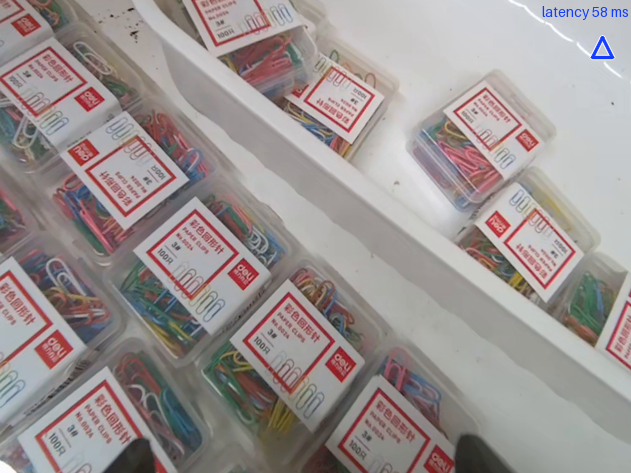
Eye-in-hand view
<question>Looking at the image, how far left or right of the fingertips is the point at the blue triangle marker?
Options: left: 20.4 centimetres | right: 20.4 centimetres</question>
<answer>right: 20.4 centimetres</answer>
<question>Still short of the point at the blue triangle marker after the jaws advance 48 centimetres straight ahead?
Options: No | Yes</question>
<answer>No</answer>
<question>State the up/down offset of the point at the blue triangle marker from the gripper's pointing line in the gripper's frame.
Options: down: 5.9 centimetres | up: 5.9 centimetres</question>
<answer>up: 5.9 centimetres</answer>
